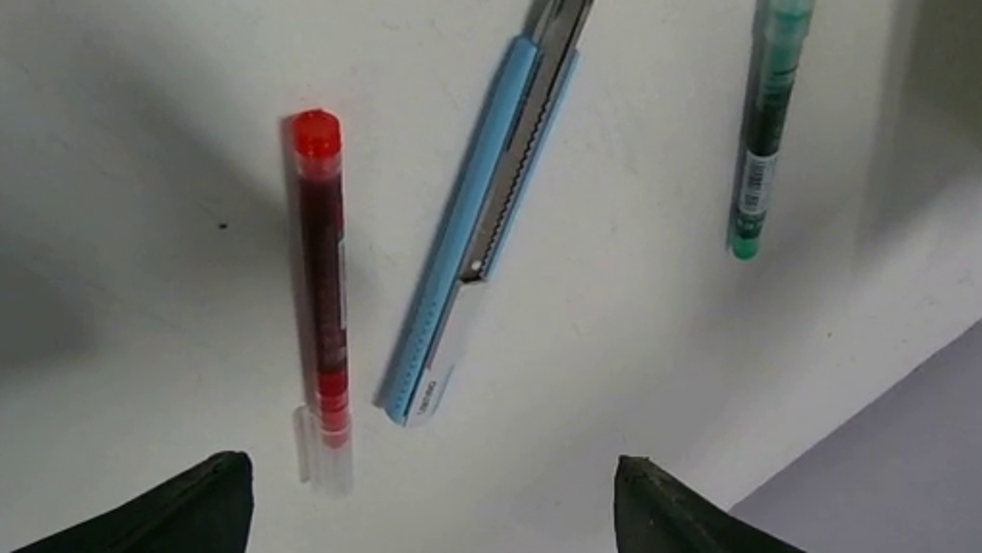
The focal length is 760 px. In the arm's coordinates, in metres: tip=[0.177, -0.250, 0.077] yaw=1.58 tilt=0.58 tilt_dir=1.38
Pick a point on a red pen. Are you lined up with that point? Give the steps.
Red pen: pixel (320, 284)
Where the gripper would land: (293, 271)
Gap right in the picture ≈ 0.004 m
Gap up in the picture ≈ -0.001 m
Picture right, in the arm's axes = (cos(yaw), sin(yaw)) = (cos(1.58), sin(1.58)) = (-0.009, 1.000)
Picture up, in the arm's axes = (-sin(yaw), cos(yaw)) = (-1.000, -0.009)
Move = gap right × picture right + gap up × picture up = 0.004 × (-0.009, 1.000) + (-0.001) × (-1.000, -0.009) = (0.001, 0.004) m
Target = tip + move = (0.177, -0.250) + (0.001, 0.004) = (0.178, -0.246) m
Length of the move = √(0.001² + 0.004²) = 0.004 m
Lined up (within 0.02 m)? 0.004 < 0.02, so yes
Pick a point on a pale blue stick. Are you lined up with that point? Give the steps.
Pale blue stick: pixel (490, 205)
Where the gripper would land: (293, 271)
Gap right in the picture ≈ 0.051 m
Gap up in the picture ≈ 0.001 m
Picture right, in the arm's axes = (cos(yaw), sin(yaw)) = (cos(1.58), sin(1.58)) = (-0.009, 1.000)
Picture up, in the arm's axes = (-sin(yaw), cos(yaw)) = (-1.000, -0.009)
Move = gap right × picture right + gap up × picture up = 0.051 × (-0.009, 1.000) + 0.001 × (-1.000, -0.009) = (-0.001, 0.051) m
Target = tip + move = (0.177, -0.250) + (-0.001, 0.051) = (0.176, -0.199) m
Length of the move = √((-0.001)² + 0.051²) = 0.051 m
Lined up (within 0.02 m)? 0.051 ≥ 0.02, so no
